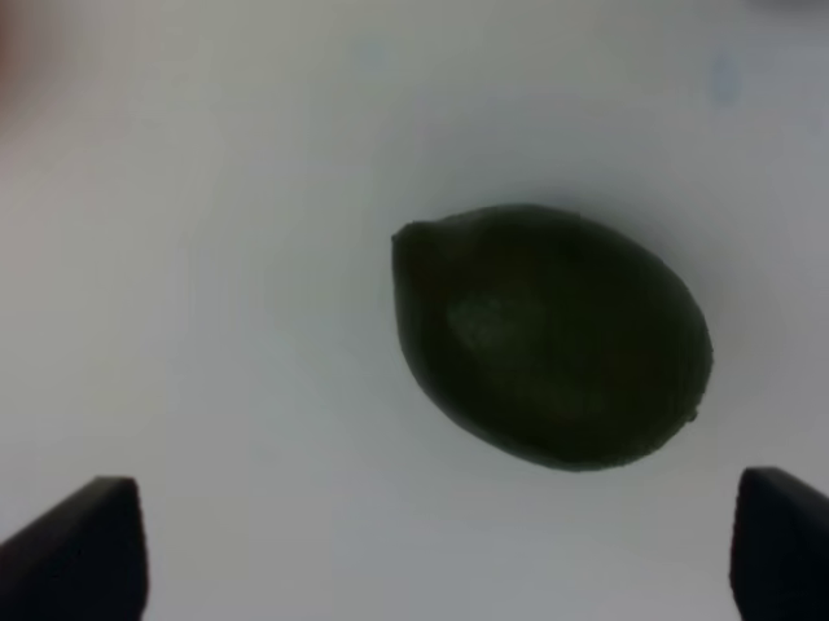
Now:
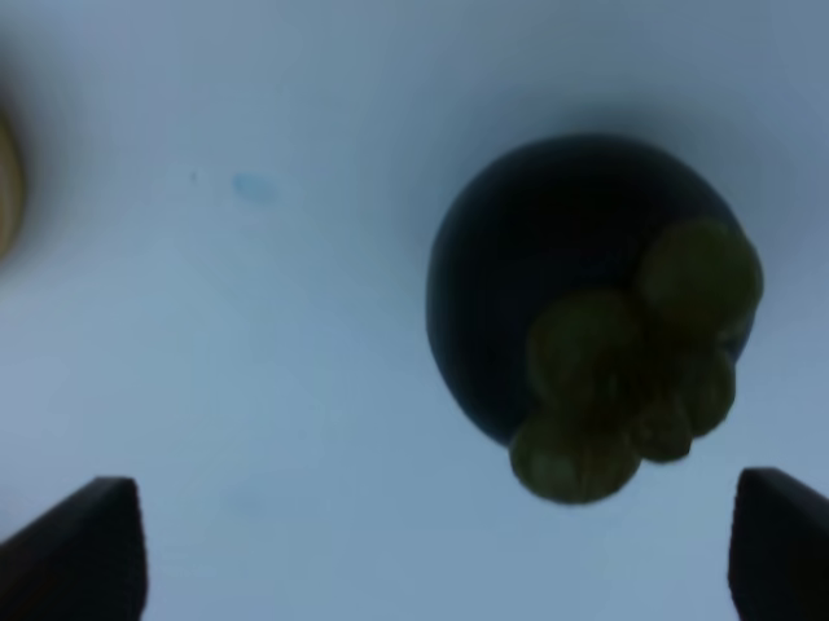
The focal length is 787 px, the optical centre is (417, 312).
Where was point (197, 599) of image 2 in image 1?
[230, 175]
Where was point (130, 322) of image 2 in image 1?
out of view
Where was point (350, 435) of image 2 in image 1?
[467, 36]
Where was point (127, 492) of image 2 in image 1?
on the gripper
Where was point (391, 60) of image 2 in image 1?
out of view
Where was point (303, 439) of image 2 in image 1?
[418, 23]
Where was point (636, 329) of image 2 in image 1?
out of view
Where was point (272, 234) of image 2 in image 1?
out of view
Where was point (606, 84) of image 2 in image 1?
out of view
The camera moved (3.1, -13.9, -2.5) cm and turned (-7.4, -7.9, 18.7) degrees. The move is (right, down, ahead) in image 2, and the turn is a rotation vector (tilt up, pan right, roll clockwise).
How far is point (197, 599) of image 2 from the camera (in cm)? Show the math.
Match in image 1: (230, 175)
Lens distortion: small
With the camera's turn undone = (230, 175) rotated by (7.4, 7.9, -18.7) degrees = (286, 125)
Parallax in y = 125 − 599 = -474 px
Pixels from centre = 125 − 312 = -187 px
Depth = (focal length × move down − pixels from centre × move ahead) ÷ parallax = (787 × (-13.9) − (-187) × (-2.5)) ÷ (-474) = (-10939.3 − 467.5) ÷ (-474) = -11406.8 ÷ (-474) = 24.1 cm
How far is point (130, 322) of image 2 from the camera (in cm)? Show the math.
Match in image 1: out of view, so can't triangulate
Depth ≈ 21.4 cm
